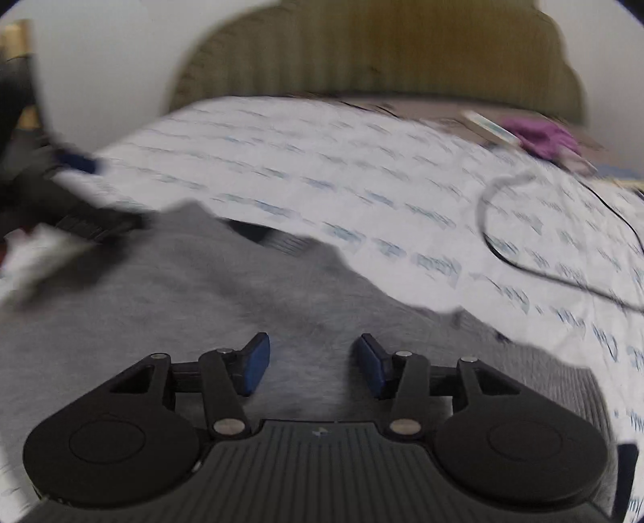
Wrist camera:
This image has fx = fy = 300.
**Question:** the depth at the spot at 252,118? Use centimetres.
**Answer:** Somewhere near 51 cm.

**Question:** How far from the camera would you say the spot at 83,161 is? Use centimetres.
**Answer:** About 20 cm from the camera.

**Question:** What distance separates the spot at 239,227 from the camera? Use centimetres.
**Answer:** About 26 cm from the camera.

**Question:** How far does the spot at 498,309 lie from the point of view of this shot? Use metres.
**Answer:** Close to 0.19 m.

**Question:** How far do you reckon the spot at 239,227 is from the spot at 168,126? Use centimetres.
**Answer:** Roughly 46 cm.

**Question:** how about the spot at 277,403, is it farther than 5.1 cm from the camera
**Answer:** yes

